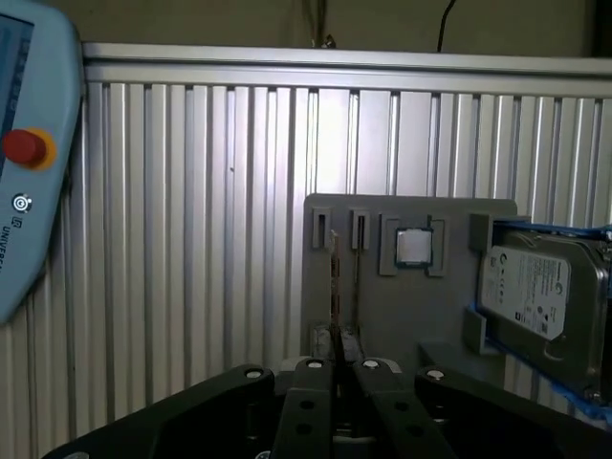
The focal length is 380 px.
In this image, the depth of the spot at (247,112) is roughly 360 mm.
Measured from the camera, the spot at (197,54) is 352 mm away.
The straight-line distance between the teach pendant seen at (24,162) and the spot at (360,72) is 308 mm.
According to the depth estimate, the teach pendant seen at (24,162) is 315 mm from the camera.
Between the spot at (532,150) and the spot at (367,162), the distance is 161 mm.
